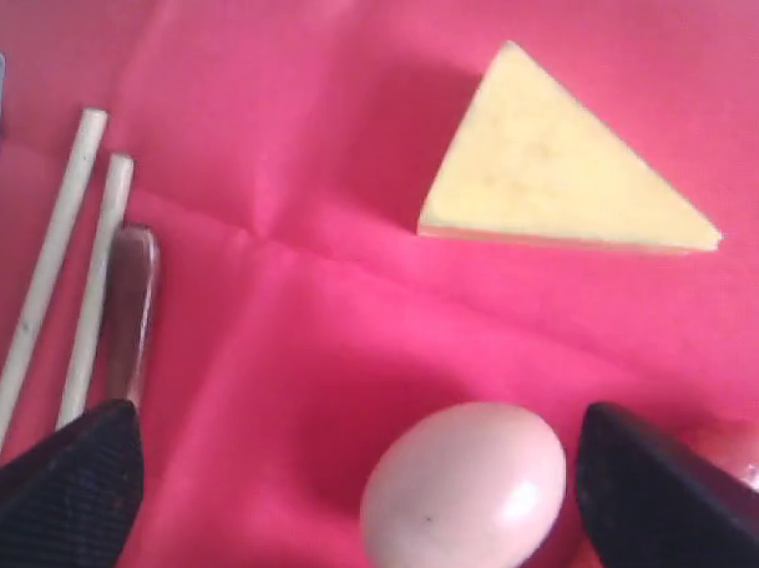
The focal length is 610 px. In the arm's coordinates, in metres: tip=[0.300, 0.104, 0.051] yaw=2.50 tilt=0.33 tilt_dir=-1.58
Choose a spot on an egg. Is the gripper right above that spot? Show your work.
Egg: pixel (464, 492)
Going straight down, the gripper lands at: (401, 369)
Gap right in the picture ≈ 0.019 m
Gap up in the picture ≈ -0.018 m
Picture right, in the arm's axes = (cos(yaw), sin(yaw)) = (cos(2.50), sin(2.50)) = (-0.801, 0.598)
Picture up, in the arm's axes = (-sin(yaw), cos(yaw)) = (-0.598, -0.801)
Move = gap right × picture right + gap up × picture up = 0.019 × (-0.801, 0.598) + (-0.018) × (-0.598, -0.801) = (-0.004, 0.026) m
Target = tip + move = (0.300, 0.104) + (-0.004, 0.026) = (0.296, 0.130) m
Distance to move = √((-0.004)² + 0.026²) = 0.026 m
Lined up (within 0.02 m)? 0.026 ≥ 0.02, so no
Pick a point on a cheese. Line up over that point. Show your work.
Cheese: pixel (560, 168)
Going straight down, the gripper lands at: (401, 369)
Gap right in the picture ≈ 0.038 m
Gap up in the picture ≈ 0.057 m
Picture right, in the arm's axes = (cos(yaw), sin(yaw)) = (cos(2.50), sin(2.50)) = (-0.801, 0.598)
Picture up, in the arm's axes = (-sin(yaw), cos(yaw)) = (-0.598, -0.801)
Move = gap right × picture right + gap up × picture up = 0.038 × (-0.801, 0.598) + 0.057 × (-0.598, -0.801) = (-0.065, -0.023) m
Target = tip + move = (0.300, 0.104) + (-0.065, -0.023) = (0.235, 0.081) m
Distance to move = √((-0.065)² + (-0.023)²) = 0.069 m
Lined up already (within 0.02 m)? 0.069 ≥ 0.02, so no
